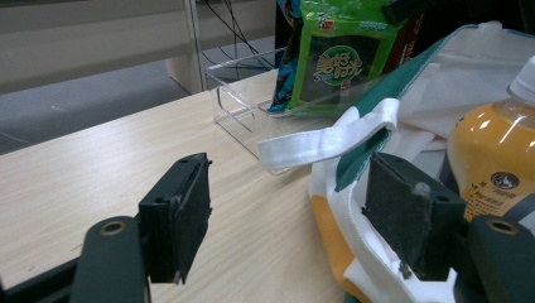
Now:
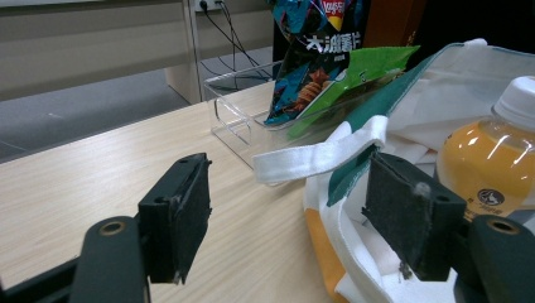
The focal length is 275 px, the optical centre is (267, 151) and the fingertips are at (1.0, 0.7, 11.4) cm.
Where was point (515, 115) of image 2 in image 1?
[533, 94]
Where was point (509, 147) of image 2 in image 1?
[525, 128]
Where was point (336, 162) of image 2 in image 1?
[344, 146]
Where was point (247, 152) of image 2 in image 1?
[252, 140]
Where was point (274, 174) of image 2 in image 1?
[280, 160]
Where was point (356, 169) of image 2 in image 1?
[366, 153]
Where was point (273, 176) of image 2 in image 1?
[279, 161]
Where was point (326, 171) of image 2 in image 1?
[334, 156]
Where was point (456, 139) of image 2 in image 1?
[468, 122]
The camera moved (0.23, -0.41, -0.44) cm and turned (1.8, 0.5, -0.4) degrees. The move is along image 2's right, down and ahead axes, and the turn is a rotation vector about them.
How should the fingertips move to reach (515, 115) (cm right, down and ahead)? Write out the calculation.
Same point in image 1: (533, 94)
Lens distortion: small
With the camera's turn undone = (533, 94) rotated by (-1.8, -0.5, 0.4) degrees = (527, 105)
Disparity in x = 527 − 515 = 12 px
Pixels from centre = 527 − 267 = 260 px
Depth = (focal length × move right − pixels from centre × move ahead) ÷ disparity = (275 × 0.23 − 260 × (-0.44)) ÷ 12 = (63.25 − (-114.4)) ÷ 12 = 177.65 ÷ 12 = 14.8 cm
Right of the camera ≈ 13.5 cm
Down from the camera ≈ -2.0 cm
From the fingertips = (right, down, depth) − fingertips = (13.5, -2.0, 14.8) − (1.0, 0.7, 11.4) = (12.5, -2.7, 3.4) cm
Between the fingers? no
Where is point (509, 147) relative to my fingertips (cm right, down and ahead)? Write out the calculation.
Same point in image 1: (525, 128)
Lens distortion: small, but the shift is too small to rely on once the turn is undone
Depth ≈ 14.4 cm
Right of the camera = (x − centre x) × depth ÷ focal length = (509 − 267) × 14.4 ÷ 275 = 12.7 cm
Down from the camera = (y − centre y) × depth ÷ focal length = (147 − 151) × 14.4 ÷ 275 = -0.2 cm
From the fingertips = (right, down, depth) − fingertips = (12.7, -0.2, 14.4) − (1.0, 0.7, 11.4) = (11.7, -0.9, 3.0) cm
Between the fingers? no
